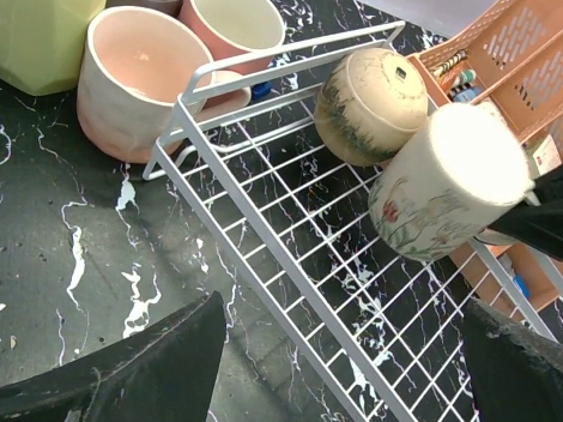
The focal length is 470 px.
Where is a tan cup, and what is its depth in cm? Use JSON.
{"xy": [141, 54], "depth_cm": 35.9}
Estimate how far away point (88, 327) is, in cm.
32.2
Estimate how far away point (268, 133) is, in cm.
47.5
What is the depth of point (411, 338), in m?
0.484
